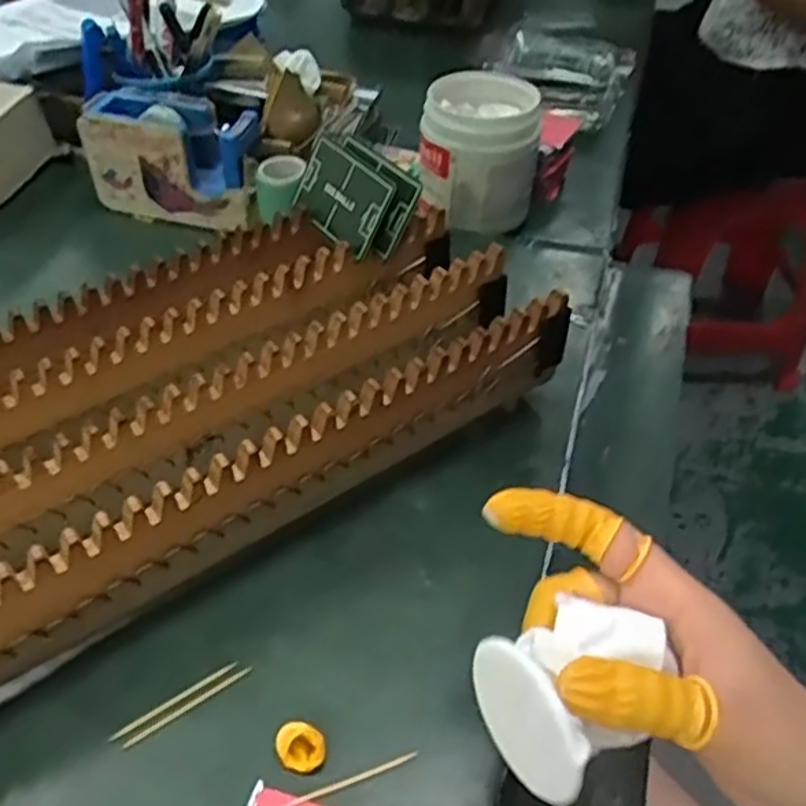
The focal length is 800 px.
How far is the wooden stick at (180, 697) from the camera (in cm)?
36.1
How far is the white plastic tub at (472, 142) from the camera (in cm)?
65.5
